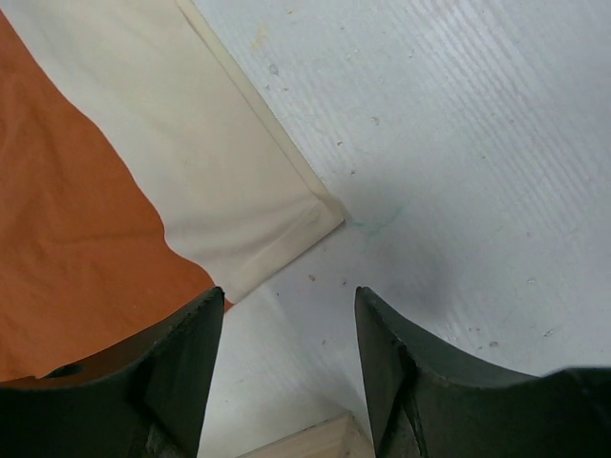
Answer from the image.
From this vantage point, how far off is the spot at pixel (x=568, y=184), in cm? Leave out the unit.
13.8
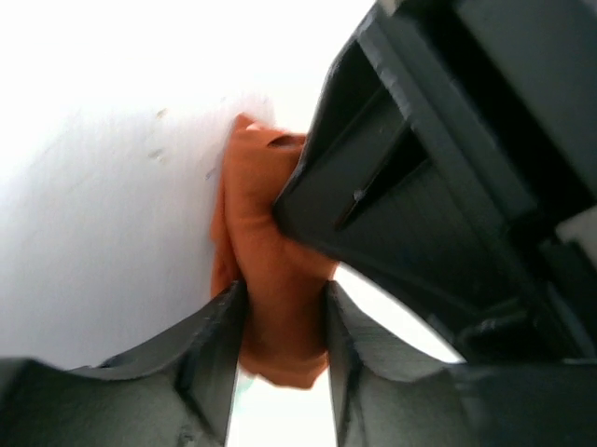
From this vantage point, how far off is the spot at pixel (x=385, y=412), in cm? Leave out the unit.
5.2
